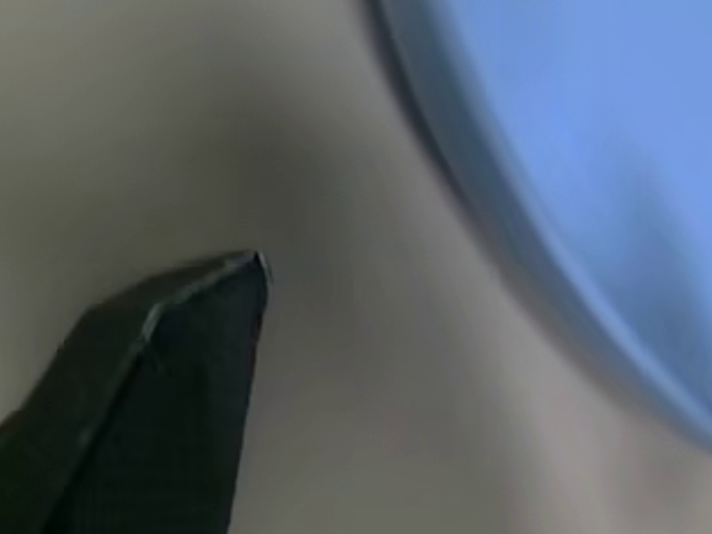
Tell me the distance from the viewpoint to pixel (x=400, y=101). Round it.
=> 13 cm.
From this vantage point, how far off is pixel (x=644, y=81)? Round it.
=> 17 cm.
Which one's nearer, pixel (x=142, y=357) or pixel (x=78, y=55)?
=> Pixel (x=142, y=357).
